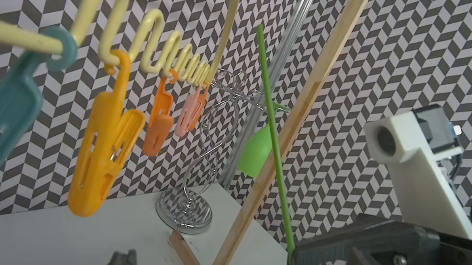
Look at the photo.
In the camera picture, the jaws need to travel toward the yellow-orange clothespin at (104, 141) by going up.
The left-right offset of the yellow-orange clothespin at (104, 141) with respect to the end effector is 0.061 m left.
For the fingertips to be even with the yellow-orange clothespin at (104, 141), the arm must advance 0.048 m.
